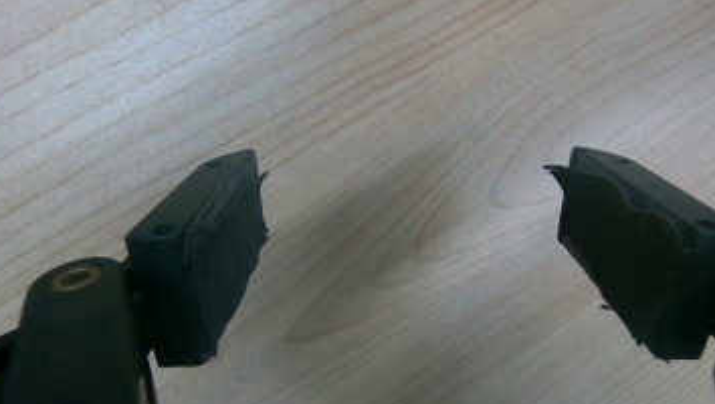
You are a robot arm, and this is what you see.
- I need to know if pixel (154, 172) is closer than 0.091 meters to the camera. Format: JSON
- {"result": false}
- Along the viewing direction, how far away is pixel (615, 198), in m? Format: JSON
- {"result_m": 0.083}
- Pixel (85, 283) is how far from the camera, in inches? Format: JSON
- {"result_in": 2.8}
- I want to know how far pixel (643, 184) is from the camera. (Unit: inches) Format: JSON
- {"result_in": 3.2}
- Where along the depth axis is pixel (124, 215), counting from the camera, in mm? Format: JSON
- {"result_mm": 132}
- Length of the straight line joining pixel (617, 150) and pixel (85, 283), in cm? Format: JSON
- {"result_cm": 15.2}
